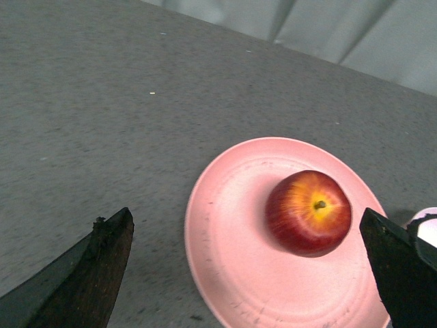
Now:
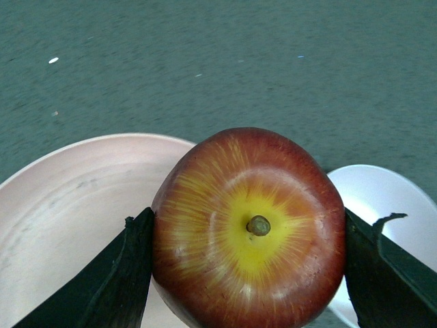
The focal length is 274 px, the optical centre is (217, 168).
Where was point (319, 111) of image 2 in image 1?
[415, 172]
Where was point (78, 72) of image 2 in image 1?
[264, 97]
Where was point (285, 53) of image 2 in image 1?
[396, 127]
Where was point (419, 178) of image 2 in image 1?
out of view
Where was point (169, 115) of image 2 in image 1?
[316, 141]
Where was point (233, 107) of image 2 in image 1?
[357, 150]
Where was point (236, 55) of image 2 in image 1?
[363, 118]
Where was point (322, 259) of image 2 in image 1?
moved
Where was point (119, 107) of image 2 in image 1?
[286, 126]
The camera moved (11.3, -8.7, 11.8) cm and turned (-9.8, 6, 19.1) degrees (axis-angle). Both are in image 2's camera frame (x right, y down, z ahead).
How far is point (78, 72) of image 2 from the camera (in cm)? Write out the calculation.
In image 1: (264, 97)
Lens distortion: small
With the camera's turn undone = (264, 97) rotated by (9.8, -6, -19.1) degrees = (202, 38)
Shift in x = 202 - 78 = 124 px
Pixels from centre = 202 - 217 = -15 px
Depth = (focal length · move right - pixels from centre · move ahead) / shift = (274 · 11.3 - (-15) · 11.8) / 124 = (3096.2 - (-177)) / 124 = 3273.2 / 124 = 26.4 cm
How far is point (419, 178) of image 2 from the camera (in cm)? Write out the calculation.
In image 1: out of view, so can't triangulate
Estimated depth ≈ 27.3 cm
